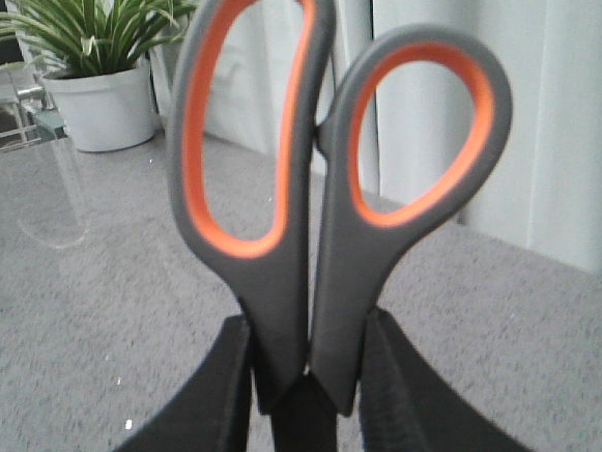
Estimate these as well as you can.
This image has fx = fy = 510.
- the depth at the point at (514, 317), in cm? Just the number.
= 40.3
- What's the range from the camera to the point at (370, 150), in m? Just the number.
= 0.617
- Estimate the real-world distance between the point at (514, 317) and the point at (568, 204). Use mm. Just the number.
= 115
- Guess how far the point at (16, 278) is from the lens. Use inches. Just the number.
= 21.1
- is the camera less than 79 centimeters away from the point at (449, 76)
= Yes
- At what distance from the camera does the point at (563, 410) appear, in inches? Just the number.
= 12.6
